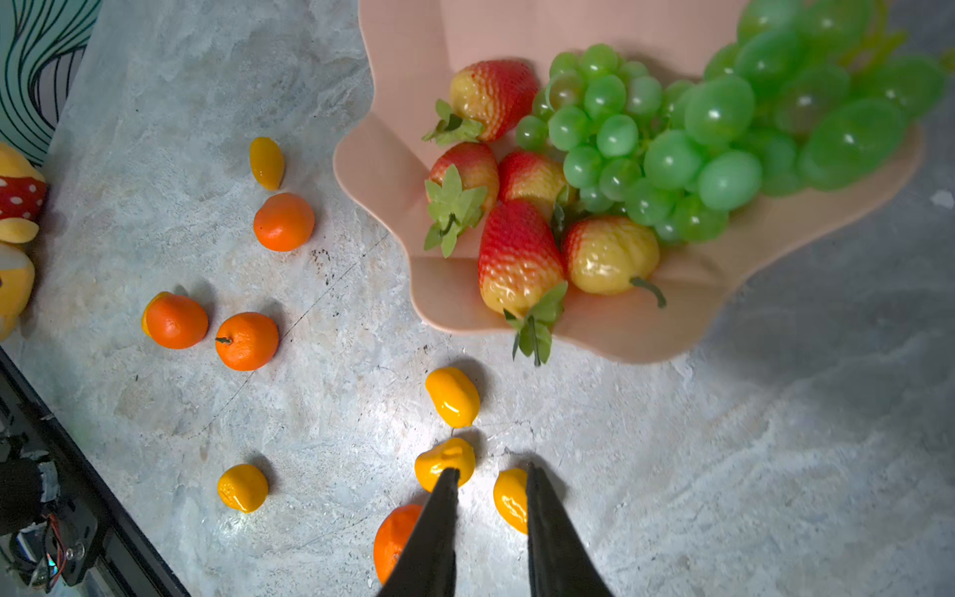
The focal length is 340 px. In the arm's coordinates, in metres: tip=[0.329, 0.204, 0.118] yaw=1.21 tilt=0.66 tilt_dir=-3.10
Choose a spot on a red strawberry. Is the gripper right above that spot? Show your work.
Red strawberry: pixel (522, 282)
Spot straight below the gripper: (543, 412)
Gap right in the picture ~ 0.002 m
Gap up in the picture ~ 0.063 m
Picture right, in the arm's axes = (cos(yaw), sin(yaw)) = (cos(1.21), sin(1.21)) = (0.353, 0.936)
Picture up, in the arm's axes = (-sin(yaw), cos(yaw)) = (-0.936, 0.353)
Move = gap right * picture right + gap up * picture up = 0.002 * (0.353, 0.936) + 0.063 * (-0.936, 0.353) = (-0.058, 0.024) m
New position = tip + move = (0.329, 0.204) + (-0.058, 0.024) = (0.271, 0.228) m
Length of the move = sqrt((-0.058)**2 + 0.024**2) = 0.063 m
Lined up (within 0.02 m)? 0.063 >= 0.02, so no
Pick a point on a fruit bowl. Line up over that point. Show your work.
Fruit bowl: pixel (426, 38)
Spot straight below the gripper: (543, 412)
Gap right in the picture ~ -0.063 m
Gap up in the picture ~ 0.215 m
Picture right, in the arm's axes = (cos(yaw), sin(yaw)) = (cos(1.21), sin(1.21)) = (0.353, 0.936)
Picture up, in the arm's axes = (-sin(yaw), cos(yaw)) = (-0.936, 0.353)
Move = gap right * picture right + gap up * picture up = -0.063 * (0.353, 0.936) + 0.215 * (-0.936, 0.353) = (-0.223, 0.017) m
New position = tip + move = (0.329, 0.204) + (-0.223, 0.017) = (0.106, 0.221) m
Length of the move = sqrt((-0.223)**2 + 0.017**2) = 0.224 m
Lined up already (within 0.02 m)? 0.224 >= 0.02, so no
